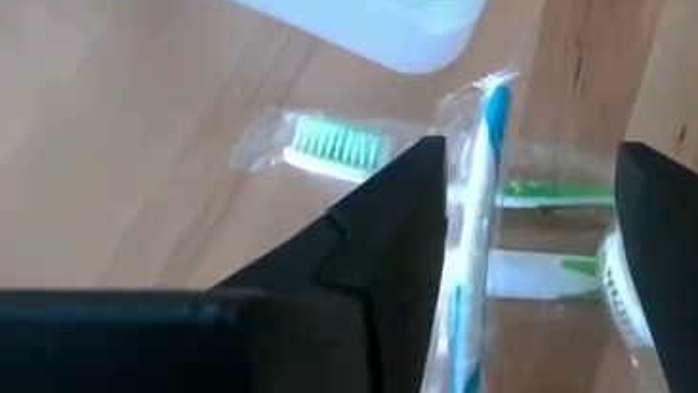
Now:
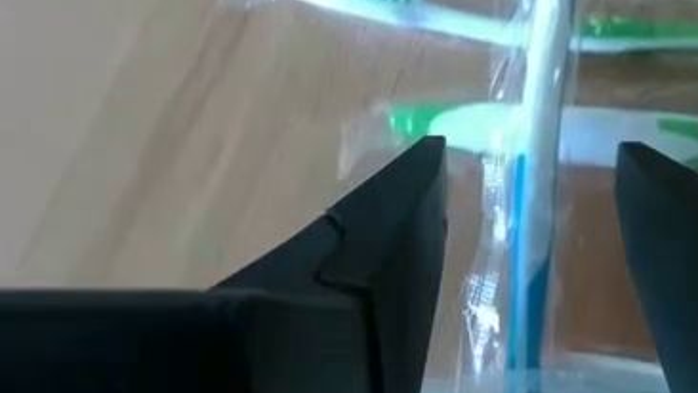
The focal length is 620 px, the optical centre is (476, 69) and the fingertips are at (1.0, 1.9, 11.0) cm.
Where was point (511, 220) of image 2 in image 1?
[451, 336]
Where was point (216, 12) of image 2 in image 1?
[220, 173]
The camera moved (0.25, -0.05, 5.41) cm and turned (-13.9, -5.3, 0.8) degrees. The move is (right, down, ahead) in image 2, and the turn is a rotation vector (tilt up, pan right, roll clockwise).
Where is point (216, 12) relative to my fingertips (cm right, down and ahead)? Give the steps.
In image 1: (220, 173)
Lens distortion: small
Corrected for the turn = (220, 173) rotated by (13.9, 5.3, -0.8) degrees = (288, 24)
Parallax in x = 288 − 216 = 72 px
Pixels from centre = 288 − 476 = -188 px
Depth = (focal length × move right − pixels from centre × move ahead) ÷ parallax = (620 × 0.25 − (-188) × 5.41) ÷ 72 = (155 − (-1017.08)) ÷ 72 = 1172.08 ÷ 72 = 16.3 cm
Right of the camera = (x − centre x) × depth ÷ focal length = (216 − 476) × 16.3 ÷ 620 = -6.8 cm
Down from the camera = (y − centre y) × depth ÷ focal length = (12 − 69) × 16.3 ÷ 620 = -1.5 cm
Offset = (right, down, depth) − fingertips = (-6.8, -1.5, 16.3) − (1.0, 1.9, 11.0) = (-7.8, -3.4, 5.3) cm
Between the fingers? no
